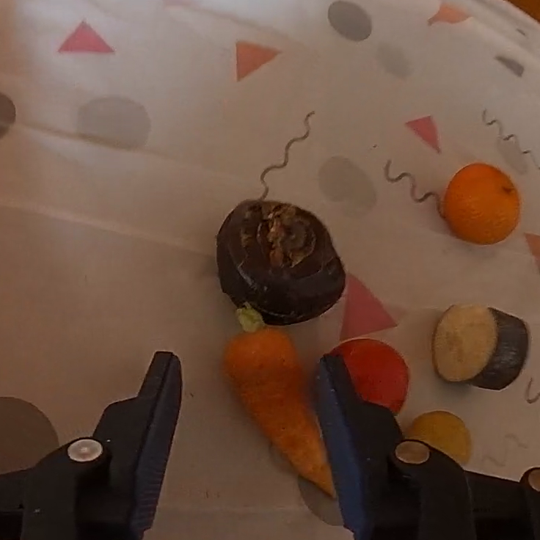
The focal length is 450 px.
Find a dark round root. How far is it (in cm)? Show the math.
Pixel: (279, 262)
Edges: (216, 262), (342, 262)
Span in pixels = 342 - 216 = 126 px
Real span ~ 4.1 cm
Depth = focal length * real span / span in pixels = 450 * 4.1 / 126 = 14.6 cm
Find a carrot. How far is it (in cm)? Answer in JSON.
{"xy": [279, 399], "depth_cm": 12.2}
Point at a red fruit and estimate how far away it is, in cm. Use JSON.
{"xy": [372, 372], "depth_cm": 12.8}
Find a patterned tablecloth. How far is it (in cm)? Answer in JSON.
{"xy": [119, 249], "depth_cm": 14.2}
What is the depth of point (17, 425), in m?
0.11
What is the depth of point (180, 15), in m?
0.21
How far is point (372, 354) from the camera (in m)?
0.13
